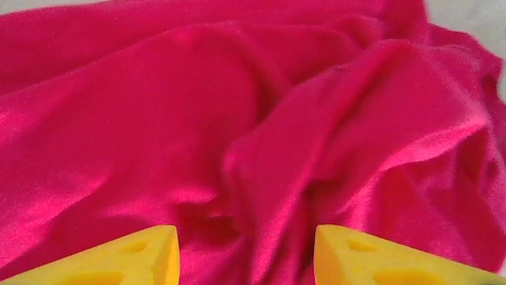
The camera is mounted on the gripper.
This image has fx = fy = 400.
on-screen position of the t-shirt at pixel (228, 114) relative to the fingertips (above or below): Above.
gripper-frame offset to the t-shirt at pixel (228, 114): Left by 0.8 cm / down by 2.4 cm / forward by 10.7 cm.
